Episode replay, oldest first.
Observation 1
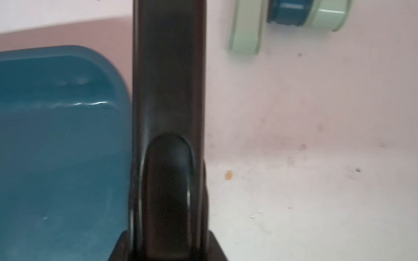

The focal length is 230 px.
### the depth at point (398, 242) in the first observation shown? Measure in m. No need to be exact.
About 0.20 metres.

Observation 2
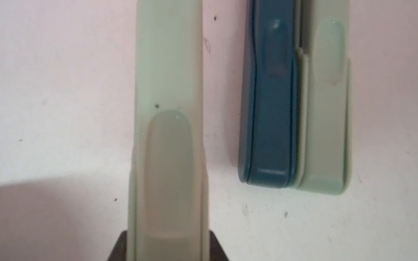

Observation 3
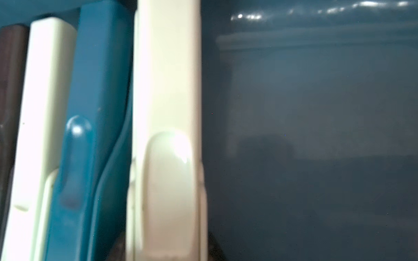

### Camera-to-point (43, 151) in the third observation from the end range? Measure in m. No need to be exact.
About 0.21 metres.

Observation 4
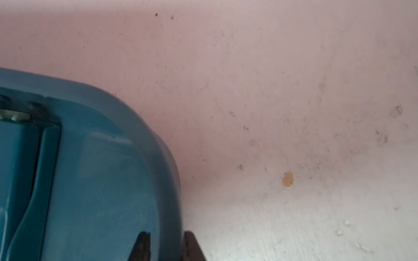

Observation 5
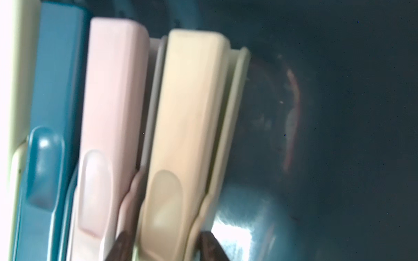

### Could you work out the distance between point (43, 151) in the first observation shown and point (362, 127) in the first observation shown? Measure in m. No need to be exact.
About 0.28 metres.

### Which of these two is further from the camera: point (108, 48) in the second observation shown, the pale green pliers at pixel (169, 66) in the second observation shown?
Point (108, 48) in the second observation shown.

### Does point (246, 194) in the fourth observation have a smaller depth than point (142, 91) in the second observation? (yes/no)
No.

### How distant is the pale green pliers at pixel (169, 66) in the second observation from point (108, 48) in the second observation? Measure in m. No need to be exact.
About 0.13 metres.

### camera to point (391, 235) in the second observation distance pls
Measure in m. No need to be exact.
About 0.17 metres.

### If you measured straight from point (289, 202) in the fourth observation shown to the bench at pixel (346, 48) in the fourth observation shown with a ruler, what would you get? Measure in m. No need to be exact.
About 0.09 metres.

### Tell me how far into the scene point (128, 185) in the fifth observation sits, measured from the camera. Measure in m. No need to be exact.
About 0.10 metres.

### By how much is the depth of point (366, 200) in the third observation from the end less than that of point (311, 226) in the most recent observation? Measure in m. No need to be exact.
0.03 metres.

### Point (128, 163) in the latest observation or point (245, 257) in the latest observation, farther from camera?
Point (245, 257) in the latest observation.

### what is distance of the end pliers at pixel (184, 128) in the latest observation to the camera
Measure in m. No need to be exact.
About 0.09 metres.

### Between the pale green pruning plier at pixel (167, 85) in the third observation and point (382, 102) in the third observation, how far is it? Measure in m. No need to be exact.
About 0.08 metres.

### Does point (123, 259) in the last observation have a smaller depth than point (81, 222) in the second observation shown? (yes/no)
Yes.

